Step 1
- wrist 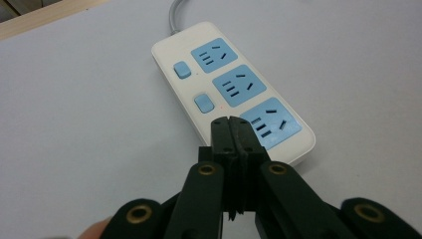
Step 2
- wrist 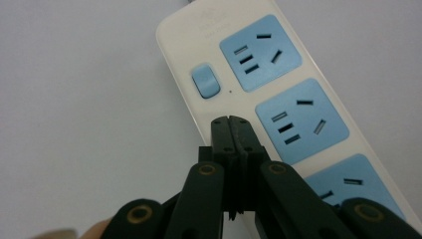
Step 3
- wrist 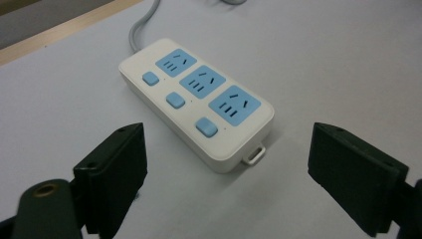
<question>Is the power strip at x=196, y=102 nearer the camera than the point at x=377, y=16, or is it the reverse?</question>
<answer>power strip at x=196, y=102</answer>
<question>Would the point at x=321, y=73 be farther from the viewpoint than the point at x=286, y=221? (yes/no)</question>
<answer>Yes.</answer>
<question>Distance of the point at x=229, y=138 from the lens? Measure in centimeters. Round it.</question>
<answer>17</answer>
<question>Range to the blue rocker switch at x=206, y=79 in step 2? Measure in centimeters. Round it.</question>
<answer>12</answer>
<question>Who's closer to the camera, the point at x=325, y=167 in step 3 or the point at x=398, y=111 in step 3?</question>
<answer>point at x=325, y=167 in step 3</answer>
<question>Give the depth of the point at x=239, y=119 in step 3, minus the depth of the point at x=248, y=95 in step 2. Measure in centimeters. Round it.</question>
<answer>6</answer>
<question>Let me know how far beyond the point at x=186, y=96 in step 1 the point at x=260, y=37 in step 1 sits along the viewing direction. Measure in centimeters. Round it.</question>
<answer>7</answer>
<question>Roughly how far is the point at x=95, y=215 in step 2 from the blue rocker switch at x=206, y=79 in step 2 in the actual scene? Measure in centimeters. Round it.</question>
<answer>12</answer>
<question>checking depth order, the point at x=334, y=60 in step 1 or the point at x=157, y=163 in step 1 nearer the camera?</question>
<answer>point at x=157, y=163 in step 1</answer>
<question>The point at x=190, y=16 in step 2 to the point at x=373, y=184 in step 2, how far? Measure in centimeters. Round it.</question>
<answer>13</answer>
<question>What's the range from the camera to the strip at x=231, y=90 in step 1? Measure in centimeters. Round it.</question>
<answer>18</answer>
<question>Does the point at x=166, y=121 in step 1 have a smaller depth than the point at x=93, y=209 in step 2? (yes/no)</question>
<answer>No.</answer>
